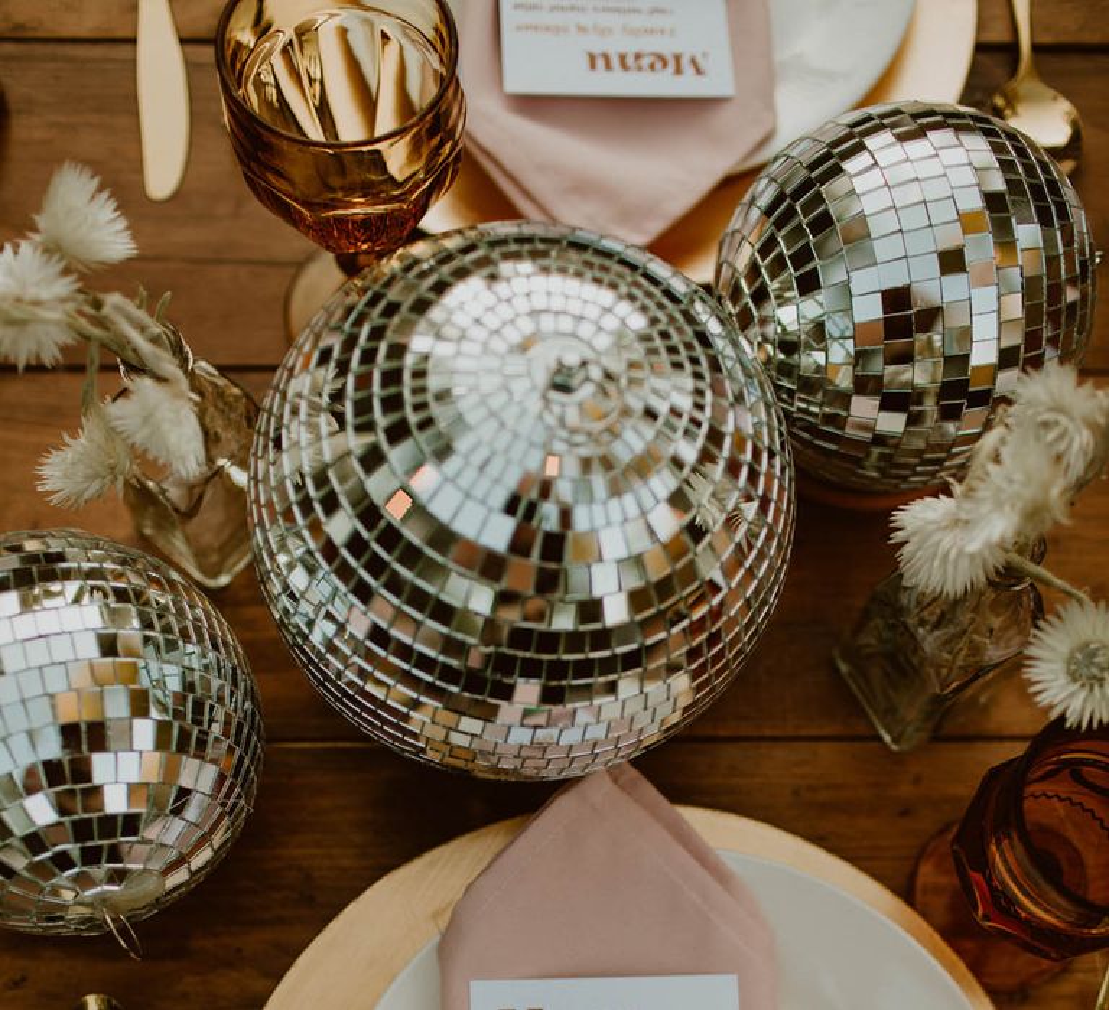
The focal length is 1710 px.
1. Compute the depth of the glass vase at <207, 495> in camera coordinates. Answer in cm.
about 82.0cm
2. Compute the depth of the medium disco ball at <523, 501> in camera coordinates. Answer in cm.
about 58.7cm
3. Compute the depth of the blush pink napkin at <607, 901> in camera coordinates. Answer in cm.
about 74.3cm
4. Compute the depth of pixel <594, 635> in camera coordinates. Answer in cm.
about 60.1cm
5. Compute the depth of pixel <454, 488> in camera coordinates. Answer in cm.
about 58.9cm
6. Compute the depth of the white dried flower at <1063, 417> in camera coordinates. Answer in cm.
about 59.5cm
